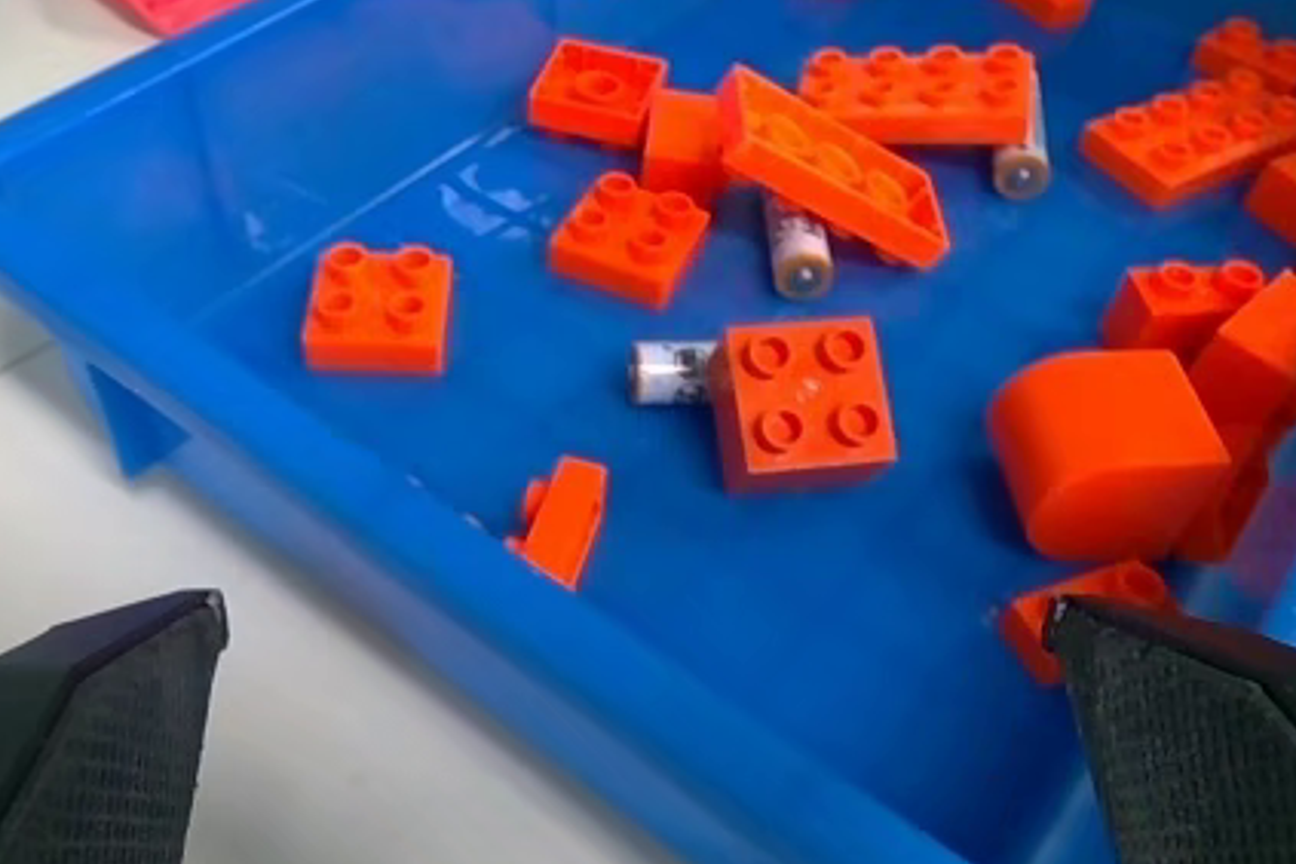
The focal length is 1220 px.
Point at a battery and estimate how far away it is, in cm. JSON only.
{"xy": [666, 369], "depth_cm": 25.6}
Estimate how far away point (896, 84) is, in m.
0.314
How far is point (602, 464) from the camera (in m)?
0.257
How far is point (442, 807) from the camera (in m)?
0.213
